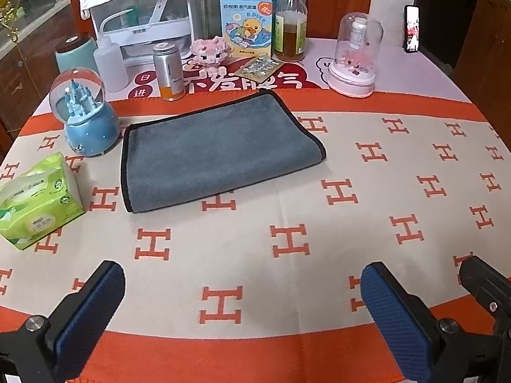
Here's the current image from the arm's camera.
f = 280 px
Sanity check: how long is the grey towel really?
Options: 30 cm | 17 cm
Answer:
30 cm
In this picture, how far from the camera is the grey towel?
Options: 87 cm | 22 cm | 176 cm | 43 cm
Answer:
43 cm
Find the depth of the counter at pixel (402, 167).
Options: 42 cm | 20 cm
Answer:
42 cm
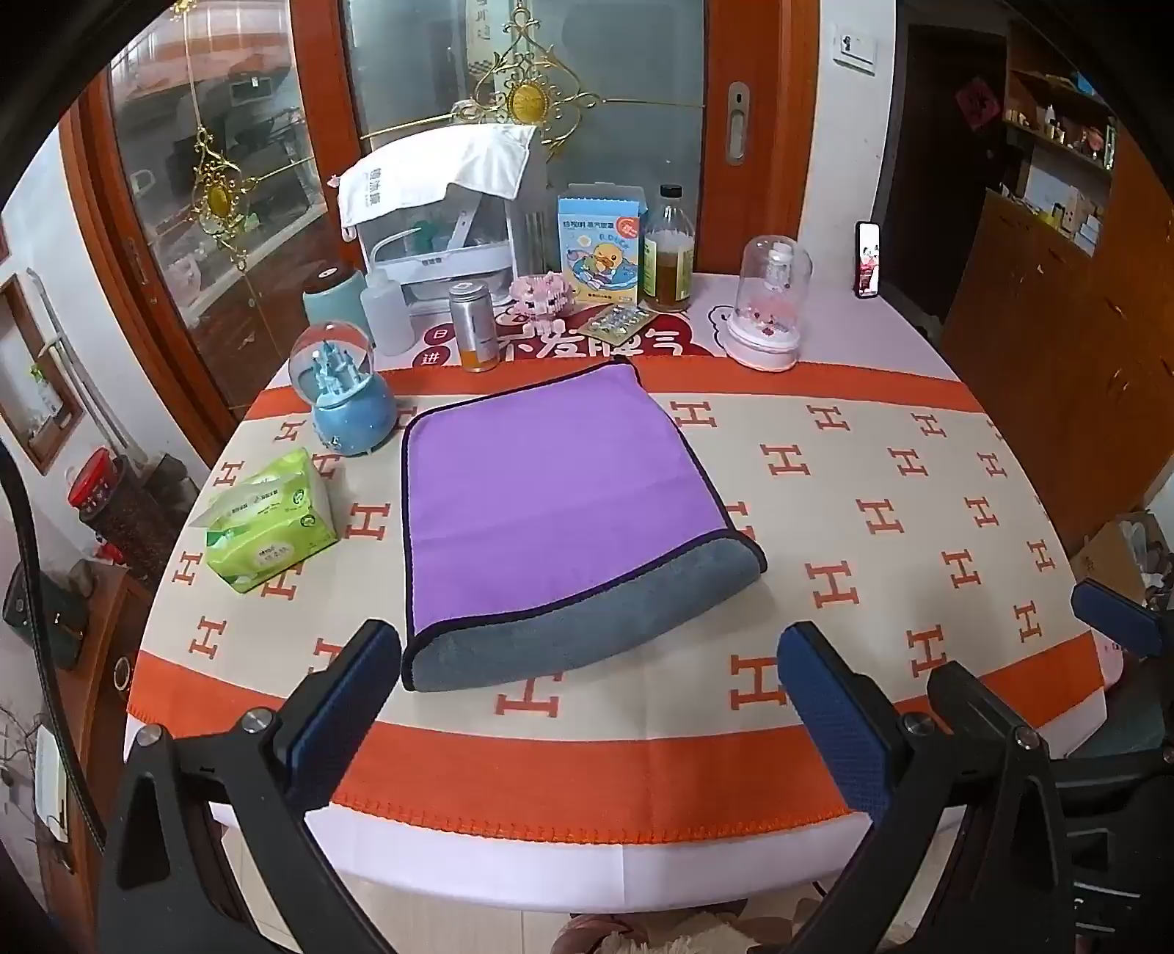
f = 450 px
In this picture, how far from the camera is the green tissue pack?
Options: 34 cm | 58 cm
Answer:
34 cm
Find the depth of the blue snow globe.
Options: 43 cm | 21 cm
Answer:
43 cm
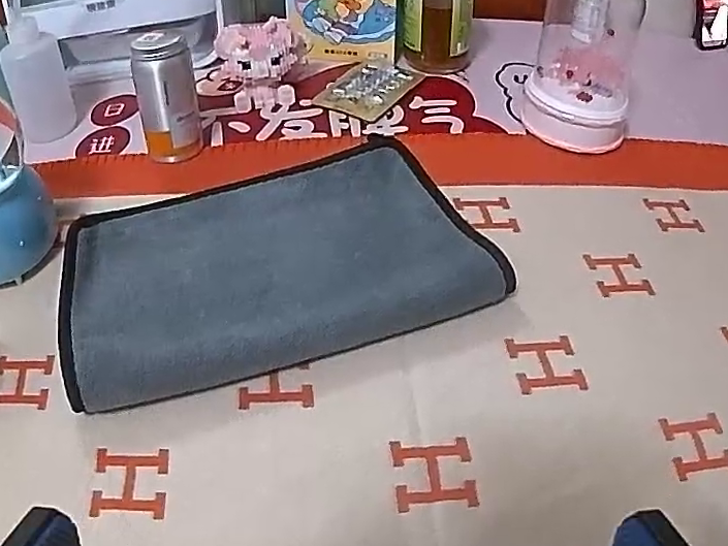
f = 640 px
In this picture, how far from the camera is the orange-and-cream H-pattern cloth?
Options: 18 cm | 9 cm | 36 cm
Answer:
36 cm
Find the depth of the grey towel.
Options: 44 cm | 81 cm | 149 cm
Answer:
44 cm
